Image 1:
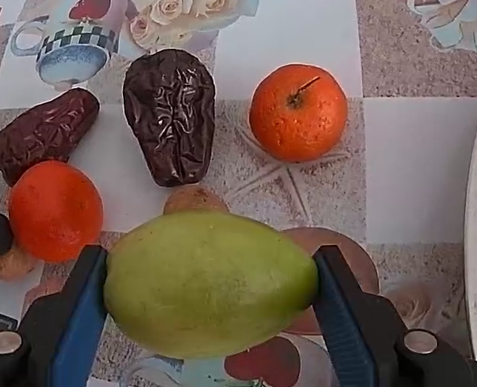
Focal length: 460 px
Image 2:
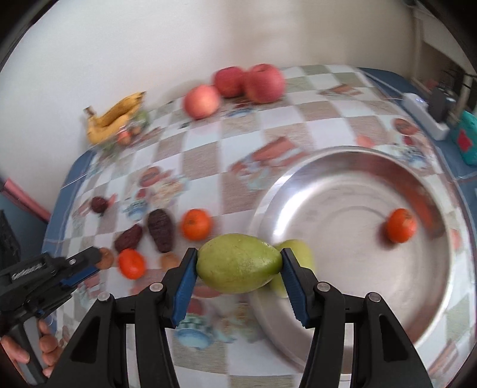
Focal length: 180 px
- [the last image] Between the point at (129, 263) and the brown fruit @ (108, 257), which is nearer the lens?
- The brown fruit @ (108, 257)
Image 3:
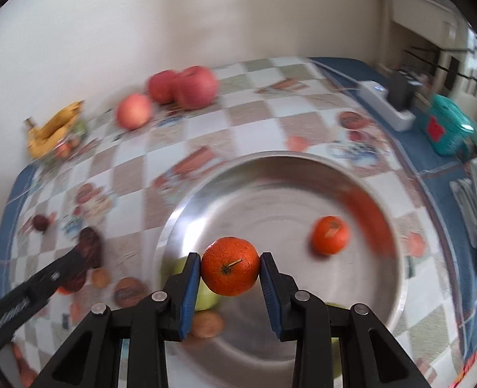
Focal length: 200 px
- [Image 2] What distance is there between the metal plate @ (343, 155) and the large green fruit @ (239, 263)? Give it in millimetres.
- 164mm
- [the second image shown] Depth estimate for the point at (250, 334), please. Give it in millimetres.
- 144mm
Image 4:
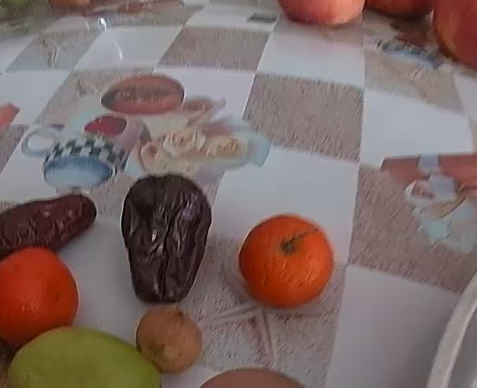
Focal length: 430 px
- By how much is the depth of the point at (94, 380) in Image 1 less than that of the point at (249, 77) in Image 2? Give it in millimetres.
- 105mm
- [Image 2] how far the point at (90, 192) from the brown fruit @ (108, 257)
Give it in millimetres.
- 305mm
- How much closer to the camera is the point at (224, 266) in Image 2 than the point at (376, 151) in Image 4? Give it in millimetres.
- 127mm
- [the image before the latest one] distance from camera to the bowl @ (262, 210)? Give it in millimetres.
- 212mm
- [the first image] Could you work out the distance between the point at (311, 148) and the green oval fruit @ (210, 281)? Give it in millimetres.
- 75mm
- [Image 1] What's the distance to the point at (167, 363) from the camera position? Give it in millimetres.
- 160mm
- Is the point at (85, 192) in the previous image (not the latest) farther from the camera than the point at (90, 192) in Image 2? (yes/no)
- No
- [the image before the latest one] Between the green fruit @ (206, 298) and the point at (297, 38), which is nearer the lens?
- The green fruit @ (206, 298)
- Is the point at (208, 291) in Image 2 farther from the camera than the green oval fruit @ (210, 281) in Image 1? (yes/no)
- Yes
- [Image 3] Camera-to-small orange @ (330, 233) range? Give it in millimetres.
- 158mm
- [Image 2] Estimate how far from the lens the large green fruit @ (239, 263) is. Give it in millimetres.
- 97mm
